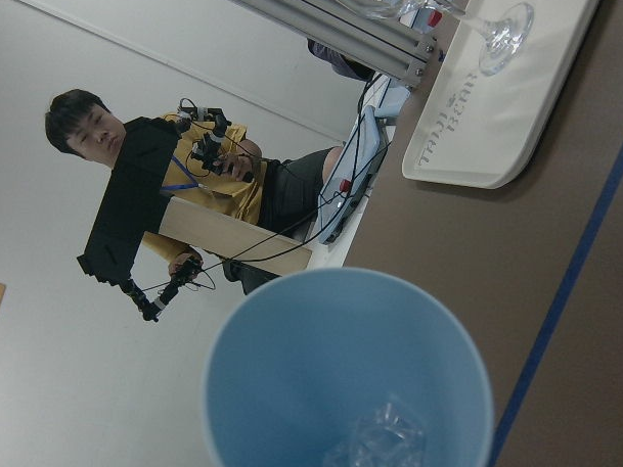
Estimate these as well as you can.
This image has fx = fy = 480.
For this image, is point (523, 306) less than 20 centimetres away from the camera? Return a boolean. False
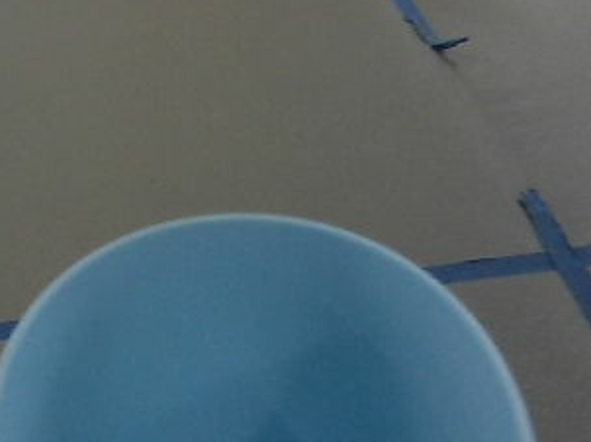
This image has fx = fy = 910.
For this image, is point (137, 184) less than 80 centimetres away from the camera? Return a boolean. True
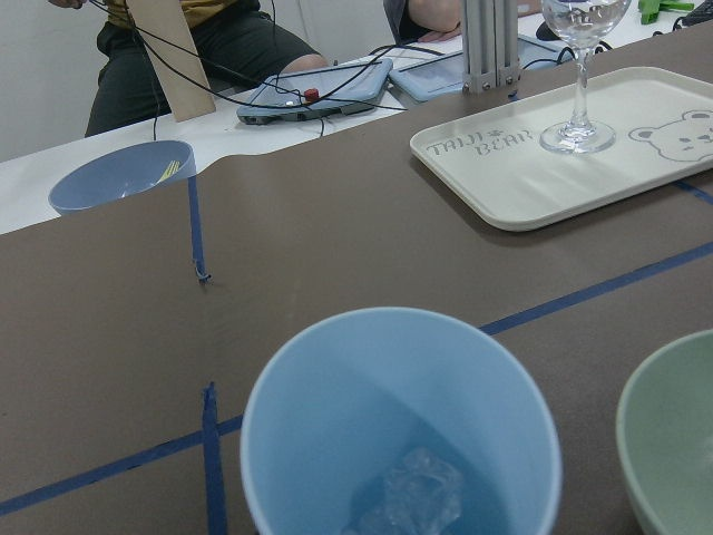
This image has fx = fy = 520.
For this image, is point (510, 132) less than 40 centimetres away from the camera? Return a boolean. False
